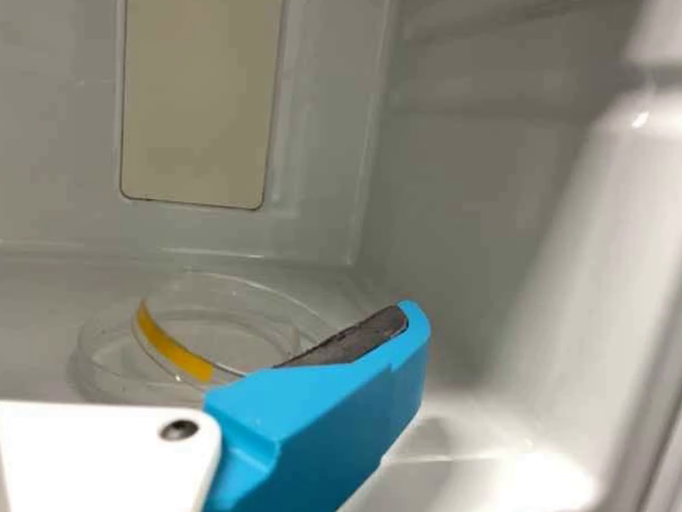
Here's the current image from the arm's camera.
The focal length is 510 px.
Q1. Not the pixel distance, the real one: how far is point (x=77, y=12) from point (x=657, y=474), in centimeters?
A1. approx. 37.0cm

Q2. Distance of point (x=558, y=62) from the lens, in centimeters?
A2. approx. 20.4cm

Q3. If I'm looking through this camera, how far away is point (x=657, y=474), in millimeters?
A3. approx. 164mm

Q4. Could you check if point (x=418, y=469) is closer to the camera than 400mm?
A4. yes

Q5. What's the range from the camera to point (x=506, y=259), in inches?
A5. approx. 9.0in

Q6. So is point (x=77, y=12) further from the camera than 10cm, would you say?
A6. yes

